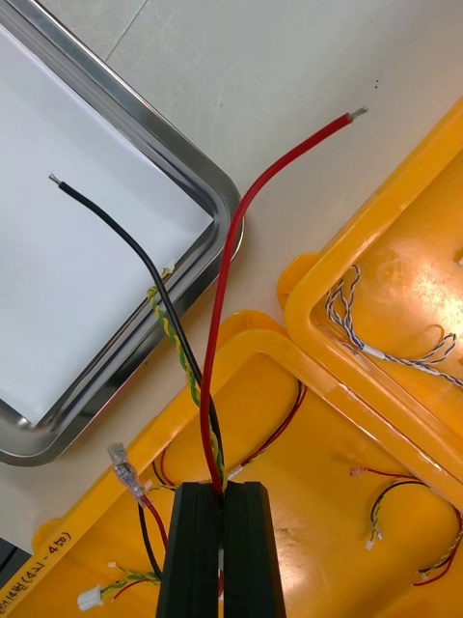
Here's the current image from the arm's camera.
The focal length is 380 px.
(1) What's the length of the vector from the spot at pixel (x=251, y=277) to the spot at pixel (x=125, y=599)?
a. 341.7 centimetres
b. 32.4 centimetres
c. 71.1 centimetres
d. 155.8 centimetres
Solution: b
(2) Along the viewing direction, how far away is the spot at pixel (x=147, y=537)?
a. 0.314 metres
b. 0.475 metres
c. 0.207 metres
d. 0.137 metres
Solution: a
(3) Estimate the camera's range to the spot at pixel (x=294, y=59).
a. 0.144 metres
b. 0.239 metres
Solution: b
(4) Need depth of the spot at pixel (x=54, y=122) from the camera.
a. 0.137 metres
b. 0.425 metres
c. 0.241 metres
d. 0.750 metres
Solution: c
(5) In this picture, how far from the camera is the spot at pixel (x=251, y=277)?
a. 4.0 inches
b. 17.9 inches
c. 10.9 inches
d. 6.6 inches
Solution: c
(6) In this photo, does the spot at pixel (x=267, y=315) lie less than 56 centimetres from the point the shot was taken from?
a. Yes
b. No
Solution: a
